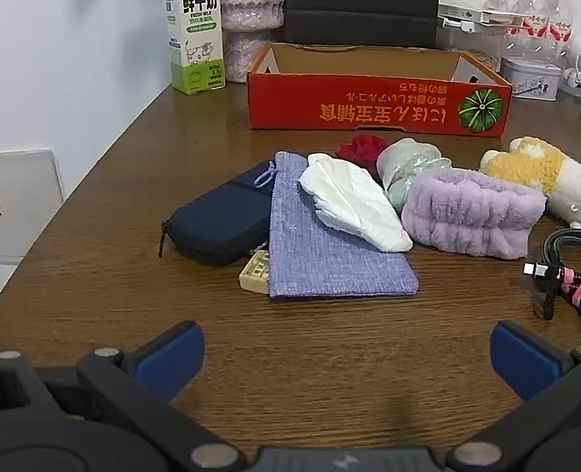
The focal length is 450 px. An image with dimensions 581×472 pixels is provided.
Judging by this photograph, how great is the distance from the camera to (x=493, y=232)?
0.991ft

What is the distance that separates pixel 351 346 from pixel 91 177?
0.343 metres

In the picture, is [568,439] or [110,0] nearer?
[568,439]

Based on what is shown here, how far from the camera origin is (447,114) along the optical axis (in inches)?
20.24

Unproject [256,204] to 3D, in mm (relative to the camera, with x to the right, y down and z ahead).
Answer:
(-26, -24, 340)

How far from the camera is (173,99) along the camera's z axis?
67.7 centimetres

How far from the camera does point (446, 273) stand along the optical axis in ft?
1.005

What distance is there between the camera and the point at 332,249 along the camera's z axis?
32.3 cm

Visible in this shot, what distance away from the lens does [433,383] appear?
0.229 meters

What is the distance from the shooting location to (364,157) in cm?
40.9

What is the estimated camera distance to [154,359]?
11.2 cm

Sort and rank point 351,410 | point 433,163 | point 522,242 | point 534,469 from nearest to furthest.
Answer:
point 534,469 < point 351,410 < point 522,242 < point 433,163

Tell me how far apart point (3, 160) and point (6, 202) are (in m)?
0.121

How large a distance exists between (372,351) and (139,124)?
0.477 metres

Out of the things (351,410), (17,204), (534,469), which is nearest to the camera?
(534,469)

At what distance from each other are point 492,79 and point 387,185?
31.9 cm

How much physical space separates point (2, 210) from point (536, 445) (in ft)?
4.124

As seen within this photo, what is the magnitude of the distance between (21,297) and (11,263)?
102.1 cm

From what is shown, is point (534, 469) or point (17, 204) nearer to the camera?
point (534, 469)

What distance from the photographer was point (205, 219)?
0.327 m

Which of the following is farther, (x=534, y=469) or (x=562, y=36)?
(x=562, y=36)

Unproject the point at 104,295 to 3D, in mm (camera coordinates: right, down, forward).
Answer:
(-131, 42, 296)

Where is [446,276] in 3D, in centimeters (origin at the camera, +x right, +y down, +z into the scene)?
(10.9, 3.0, 30.3)
